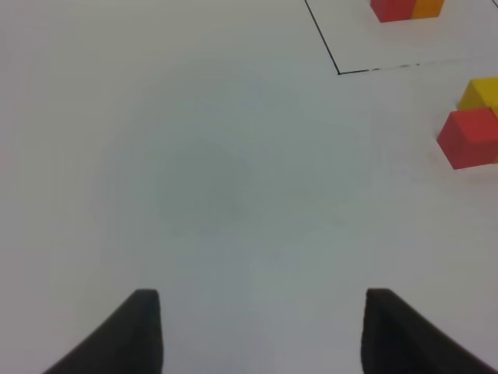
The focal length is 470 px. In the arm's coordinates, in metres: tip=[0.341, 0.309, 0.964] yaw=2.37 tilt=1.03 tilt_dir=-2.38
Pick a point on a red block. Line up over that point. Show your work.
Red block: at (470, 137)
Spot straight below the gripper: below the picture
Gap right in the picture ~ 0.208 m
Gap up in the picture ~ 0.240 m
Picture right, in the arm's axes = (cos(yaw), sin(yaw)) = (cos(2.37), sin(2.37)) = (-0.717, 0.697)
Picture up, in the arm's axes = (-sin(yaw), cos(yaw)) = (-0.697, -0.717)
Move = gap right * picture right + gap up * picture up = 0.208 * (-0.717, 0.697) + 0.240 * (-0.697, -0.717) = (-0.316, -0.027) m
New position = tip + move = (0.341, 0.309) + (-0.316, -0.027) = (0.025, 0.282) m
Length of the move = sqrt((-0.316)**2 + (-0.027)**2) = 0.317 m
Lined up already (within 0.02 m)? 0.317 >= 0.02, so no
